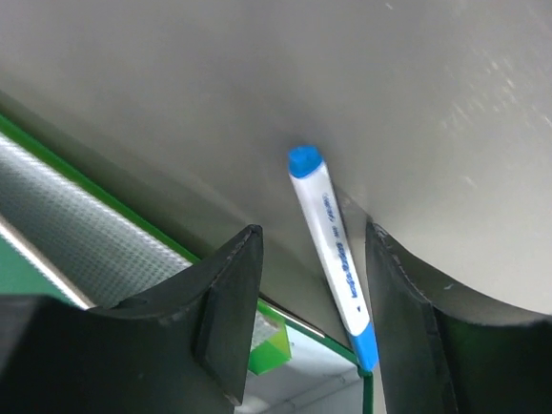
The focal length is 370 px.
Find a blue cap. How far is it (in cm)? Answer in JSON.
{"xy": [306, 158], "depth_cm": 12.8}
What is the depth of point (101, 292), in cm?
13.3
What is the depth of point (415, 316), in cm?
7.4
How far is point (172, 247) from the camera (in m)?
0.14
